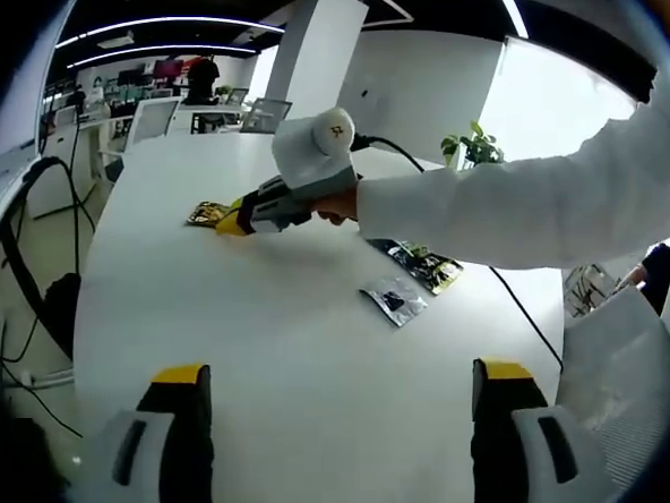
**Question:** Is the gold sachet at column 207, row 214 further away from the camera than the white sleeve at column 521, row 210?
**Answer:** Yes.

**Question:** Is the spot at pixel column 498, row 186 further away from the camera than the spot at pixel column 285, row 433?
**Answer:** Yes.

**Question:** Is the spot at pixel column 467, row 114 further away from the camera than the silver-grey foil sachet at column 393, row 299?
**Answer:** Yes.

**Question:** Is the dark green-and-black packet at column 422, row 263 further away from the camera than the white desk at column 283, row 357?
**Answer:** Yes.

**Question:** Is the spot at pixel column 168, row 100 further away from the camera than the spot at pixel column 266, row 145?
**Answer:** Yes.

